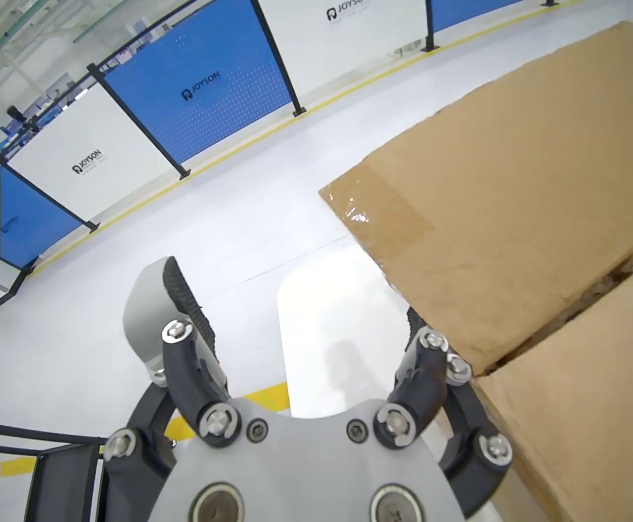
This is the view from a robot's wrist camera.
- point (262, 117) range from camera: 92.2 in
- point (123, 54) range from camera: 70.8 in
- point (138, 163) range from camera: 93.5 in
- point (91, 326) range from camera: 64.1 in
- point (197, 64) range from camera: 75.8 in
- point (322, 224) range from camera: 54.0 in
